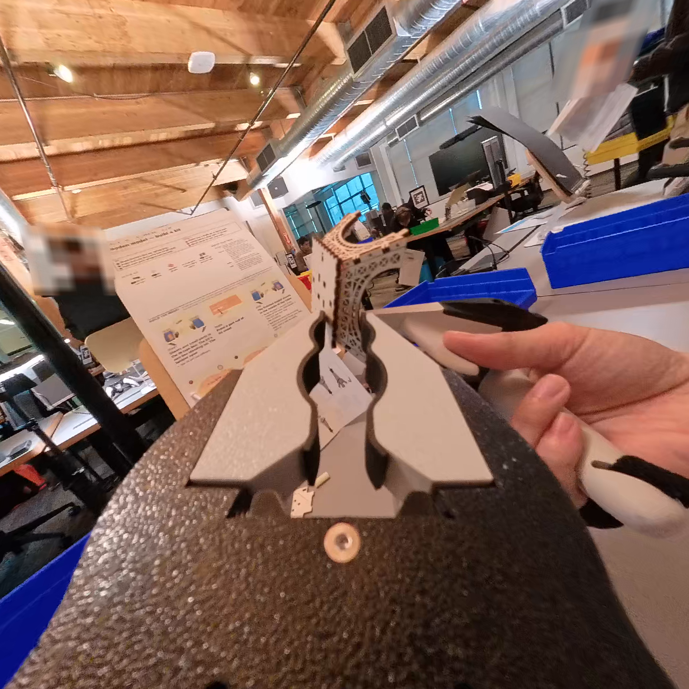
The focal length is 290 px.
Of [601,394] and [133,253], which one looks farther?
[133,253]

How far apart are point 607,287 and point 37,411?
2324 mm

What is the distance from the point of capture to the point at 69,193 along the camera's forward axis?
4481 mm

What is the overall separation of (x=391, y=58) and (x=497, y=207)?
85.36 inches

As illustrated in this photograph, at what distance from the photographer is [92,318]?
1364 mm

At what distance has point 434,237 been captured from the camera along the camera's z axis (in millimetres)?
3517

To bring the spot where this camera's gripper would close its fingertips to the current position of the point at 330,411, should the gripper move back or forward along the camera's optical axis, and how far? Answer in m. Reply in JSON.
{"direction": "forward", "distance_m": 0.388}

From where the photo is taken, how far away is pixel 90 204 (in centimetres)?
486.1

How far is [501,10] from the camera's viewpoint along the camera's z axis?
13.093 ft

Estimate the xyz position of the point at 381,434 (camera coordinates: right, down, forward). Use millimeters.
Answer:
(10, 23, 74)

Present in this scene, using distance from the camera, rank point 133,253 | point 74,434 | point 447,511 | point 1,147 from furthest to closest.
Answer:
point 1,147 → point 74,434 → point 133,253 → point 447,511

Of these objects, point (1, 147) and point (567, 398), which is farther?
point (1, 147)

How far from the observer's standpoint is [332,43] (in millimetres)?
3660

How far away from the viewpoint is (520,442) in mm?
72

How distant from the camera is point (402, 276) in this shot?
12.168 feet

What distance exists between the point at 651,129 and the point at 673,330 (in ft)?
8.630

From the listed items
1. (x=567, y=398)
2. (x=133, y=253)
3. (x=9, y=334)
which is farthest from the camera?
(x=9, y=334)

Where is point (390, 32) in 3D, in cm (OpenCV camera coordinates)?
(47.0, -321.0, 297.1)

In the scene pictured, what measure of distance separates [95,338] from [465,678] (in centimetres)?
177.3

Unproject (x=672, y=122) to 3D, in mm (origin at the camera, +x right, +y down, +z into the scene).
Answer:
(2138, -1448, 1886)

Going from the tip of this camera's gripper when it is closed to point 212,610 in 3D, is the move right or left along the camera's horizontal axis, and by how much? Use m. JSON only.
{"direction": "left", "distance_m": 0.019}

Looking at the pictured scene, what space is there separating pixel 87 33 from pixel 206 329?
357.3 centimetres

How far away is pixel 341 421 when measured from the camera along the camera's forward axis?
540 millimetres

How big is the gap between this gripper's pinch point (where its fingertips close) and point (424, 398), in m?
0.078

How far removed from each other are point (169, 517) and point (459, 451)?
64mm

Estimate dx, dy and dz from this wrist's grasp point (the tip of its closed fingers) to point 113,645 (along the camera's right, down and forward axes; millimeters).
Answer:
(-31, 55, -113)

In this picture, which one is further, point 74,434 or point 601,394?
point 74,434
